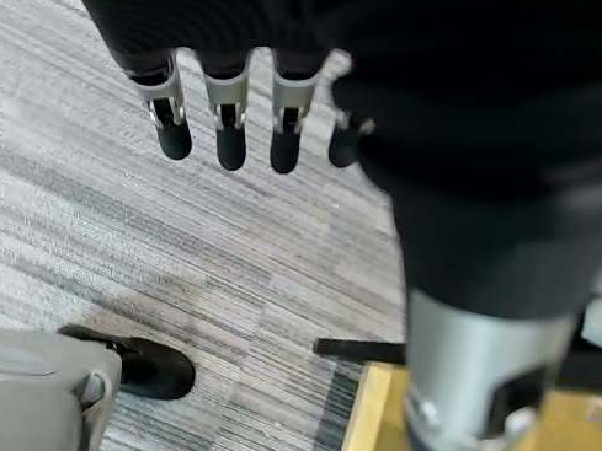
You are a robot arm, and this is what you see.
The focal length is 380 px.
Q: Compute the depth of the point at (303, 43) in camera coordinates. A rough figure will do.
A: 0.07 m.
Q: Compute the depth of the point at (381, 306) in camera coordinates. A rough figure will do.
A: 0.58 m.
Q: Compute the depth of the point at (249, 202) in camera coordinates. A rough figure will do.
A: 0.55 m.
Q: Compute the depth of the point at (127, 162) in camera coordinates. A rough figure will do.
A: 0.50 m.
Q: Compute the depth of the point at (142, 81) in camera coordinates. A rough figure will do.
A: 0.13 m.
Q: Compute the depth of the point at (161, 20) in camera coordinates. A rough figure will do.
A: 0.07 m.
